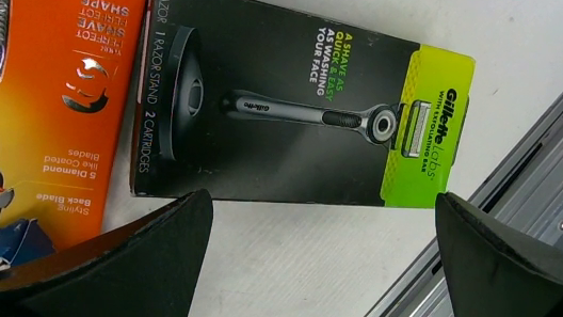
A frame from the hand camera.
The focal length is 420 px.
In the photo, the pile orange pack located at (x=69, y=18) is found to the left of the gripper.
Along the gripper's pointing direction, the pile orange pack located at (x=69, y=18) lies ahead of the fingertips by 79 mm.
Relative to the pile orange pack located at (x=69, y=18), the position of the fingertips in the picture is lower.
